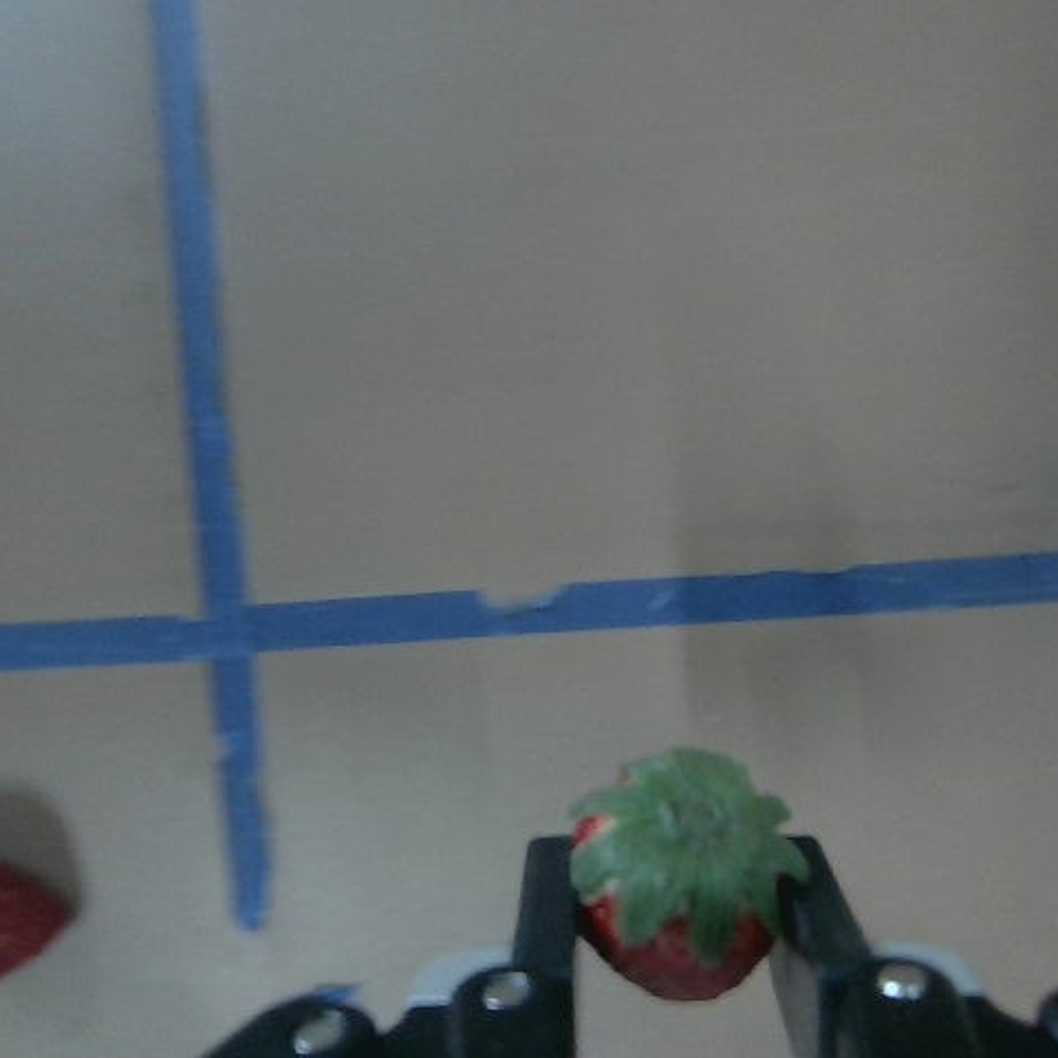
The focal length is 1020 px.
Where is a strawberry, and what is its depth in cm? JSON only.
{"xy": [684, 854], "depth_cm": 14.3}
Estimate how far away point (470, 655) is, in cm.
21.0
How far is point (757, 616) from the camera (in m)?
0.207
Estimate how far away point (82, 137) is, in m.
0.212
